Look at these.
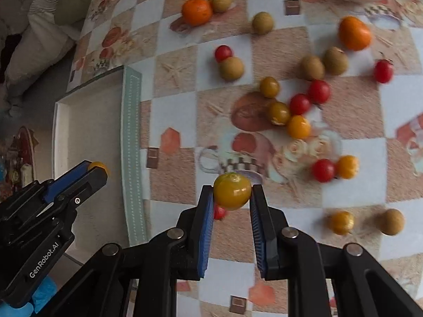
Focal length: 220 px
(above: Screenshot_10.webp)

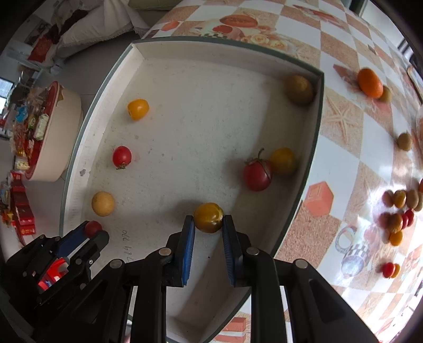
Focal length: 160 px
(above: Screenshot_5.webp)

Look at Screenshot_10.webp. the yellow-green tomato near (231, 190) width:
0.020 meters
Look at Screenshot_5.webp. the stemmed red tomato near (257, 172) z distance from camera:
0.108 meters
